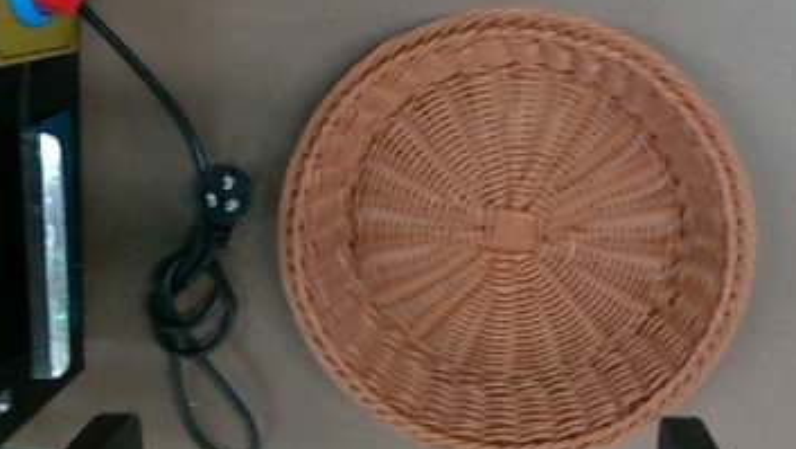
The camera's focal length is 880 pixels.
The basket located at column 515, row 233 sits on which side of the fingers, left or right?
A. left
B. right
B. right

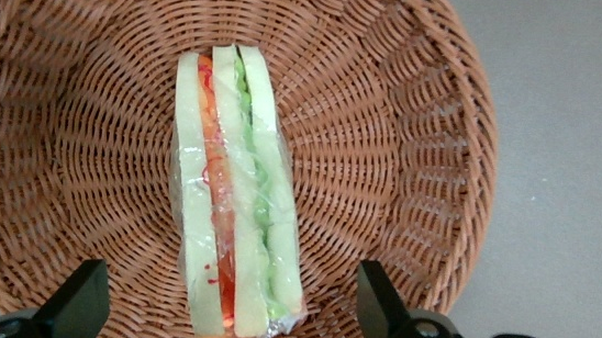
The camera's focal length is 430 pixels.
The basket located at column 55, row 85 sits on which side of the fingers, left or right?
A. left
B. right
A. left

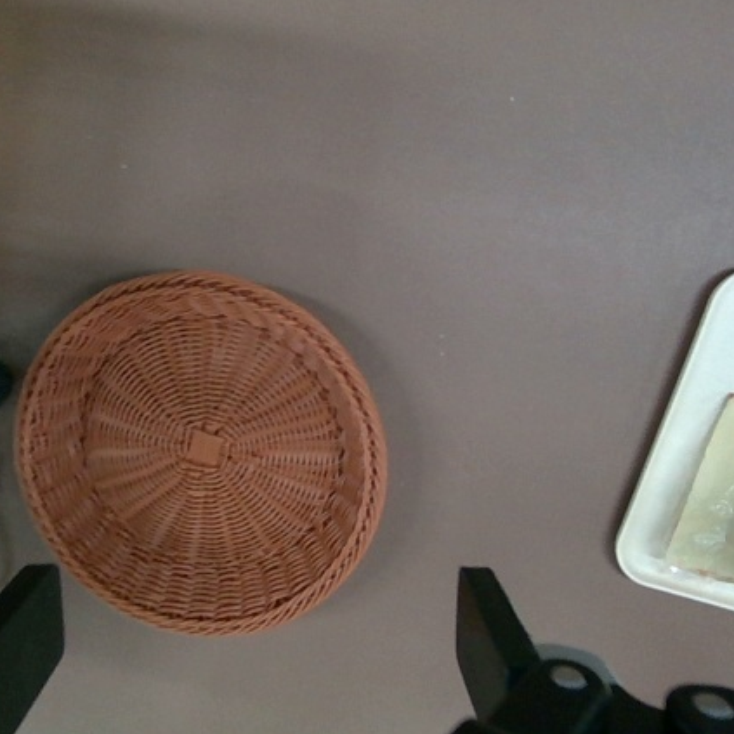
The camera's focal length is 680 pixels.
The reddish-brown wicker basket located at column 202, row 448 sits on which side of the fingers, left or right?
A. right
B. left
B. left

